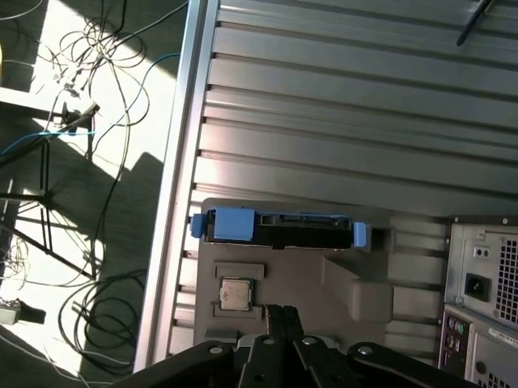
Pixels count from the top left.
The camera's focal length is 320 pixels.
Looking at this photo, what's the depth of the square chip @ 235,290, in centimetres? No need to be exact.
35
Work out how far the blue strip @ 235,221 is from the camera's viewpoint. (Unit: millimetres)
215
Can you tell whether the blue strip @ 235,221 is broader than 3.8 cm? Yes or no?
No.
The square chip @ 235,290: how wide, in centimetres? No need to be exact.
3
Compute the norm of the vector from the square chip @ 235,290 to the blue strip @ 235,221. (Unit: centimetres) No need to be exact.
16
